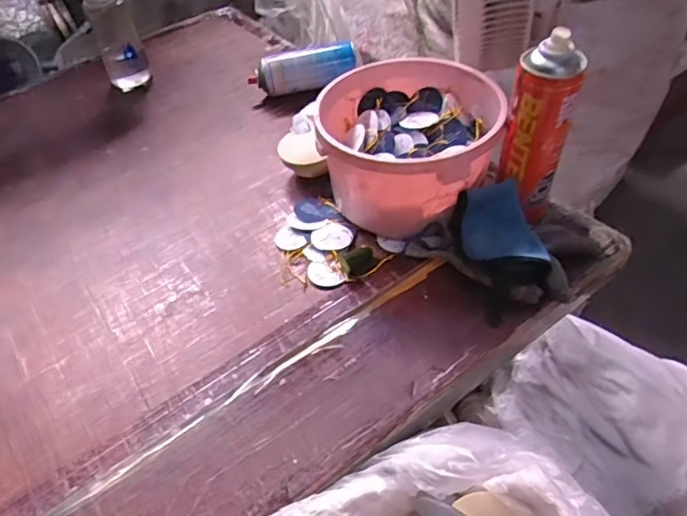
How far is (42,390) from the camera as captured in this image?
56.9 centimetres

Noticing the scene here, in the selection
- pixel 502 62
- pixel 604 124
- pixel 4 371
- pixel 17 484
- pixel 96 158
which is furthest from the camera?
pixel 604 124

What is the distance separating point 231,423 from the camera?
20.93 inches

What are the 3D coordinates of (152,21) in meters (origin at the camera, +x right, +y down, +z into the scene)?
(-0.541, -0.671, 1.528)

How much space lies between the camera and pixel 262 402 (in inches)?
21.43

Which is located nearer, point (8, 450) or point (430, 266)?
point (8, 450)

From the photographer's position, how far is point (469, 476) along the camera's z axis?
461 mm

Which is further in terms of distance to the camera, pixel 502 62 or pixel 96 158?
pixel 96 158

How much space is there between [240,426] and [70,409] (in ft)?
0.602

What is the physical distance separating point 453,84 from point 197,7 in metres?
0.978

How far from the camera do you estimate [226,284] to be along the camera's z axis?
2.154 feet

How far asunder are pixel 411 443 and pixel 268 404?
0.479 feet

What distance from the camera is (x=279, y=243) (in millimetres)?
690

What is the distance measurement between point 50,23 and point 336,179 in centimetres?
197.7

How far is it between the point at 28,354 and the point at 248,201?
333 millimetres

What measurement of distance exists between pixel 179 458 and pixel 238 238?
29.6 centimetres

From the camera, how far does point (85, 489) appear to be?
49.4cm

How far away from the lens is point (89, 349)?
602 mm

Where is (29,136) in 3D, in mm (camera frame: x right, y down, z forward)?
(-539, -208, 911)

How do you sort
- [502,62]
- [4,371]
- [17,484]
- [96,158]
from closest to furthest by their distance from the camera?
[17,484] → [4,371] → [502,62] → [96,158]

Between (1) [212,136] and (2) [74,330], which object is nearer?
(2) [74,330]

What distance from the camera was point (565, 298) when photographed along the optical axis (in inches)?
23.67

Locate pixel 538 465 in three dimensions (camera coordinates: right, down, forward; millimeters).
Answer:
(164, 175, 460)
